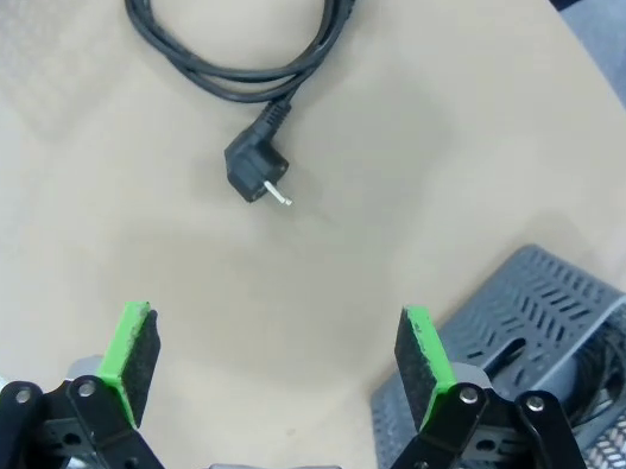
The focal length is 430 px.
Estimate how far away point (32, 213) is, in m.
0.285
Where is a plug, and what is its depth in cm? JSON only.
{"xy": [257, 166], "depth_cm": 26.3}
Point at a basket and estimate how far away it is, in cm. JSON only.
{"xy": [539, 303], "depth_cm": 26.1}
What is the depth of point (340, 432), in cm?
35.3
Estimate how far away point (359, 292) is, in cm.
32.2
